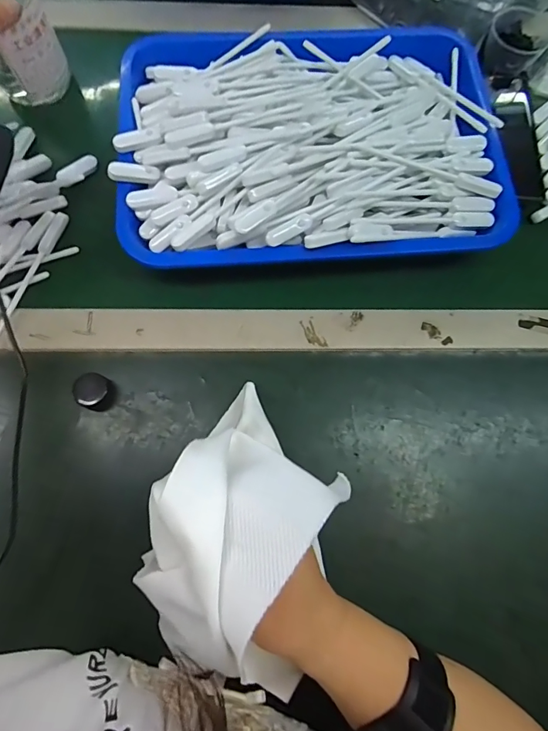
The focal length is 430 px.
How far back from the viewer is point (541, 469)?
1.189ft

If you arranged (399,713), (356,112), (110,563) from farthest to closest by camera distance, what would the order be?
1. (356,112)
2. (110,563)
3. (399,713)

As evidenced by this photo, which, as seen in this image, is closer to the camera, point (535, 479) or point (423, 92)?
point (535, 479)

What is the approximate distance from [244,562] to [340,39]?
512 millimetres

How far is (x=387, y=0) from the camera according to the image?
498 mm

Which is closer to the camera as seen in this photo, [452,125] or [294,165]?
[294,165]

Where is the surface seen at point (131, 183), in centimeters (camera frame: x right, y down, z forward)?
(-12.8, -16.4, 38.6)

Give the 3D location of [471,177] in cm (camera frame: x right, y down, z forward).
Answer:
(18.4, -17.5, 40.0)

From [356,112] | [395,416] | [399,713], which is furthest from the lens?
[356,112]

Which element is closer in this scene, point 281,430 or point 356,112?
point 281,430

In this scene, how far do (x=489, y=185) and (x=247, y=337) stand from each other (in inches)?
10.50

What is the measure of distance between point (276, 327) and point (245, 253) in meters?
0.071

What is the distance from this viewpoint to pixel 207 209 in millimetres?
381

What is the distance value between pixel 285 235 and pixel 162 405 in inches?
7.22

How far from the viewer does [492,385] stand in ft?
1.276

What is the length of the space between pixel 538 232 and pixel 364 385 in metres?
0.255

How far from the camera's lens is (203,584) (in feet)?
0.790

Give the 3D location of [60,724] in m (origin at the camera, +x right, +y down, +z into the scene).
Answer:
(-0.105, 0.177, 0.211)

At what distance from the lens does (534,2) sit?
514mm

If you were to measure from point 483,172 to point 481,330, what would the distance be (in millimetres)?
153

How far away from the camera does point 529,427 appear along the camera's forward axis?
1.252 ft

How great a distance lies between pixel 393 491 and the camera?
359 mm

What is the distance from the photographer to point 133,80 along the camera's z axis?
0.439m
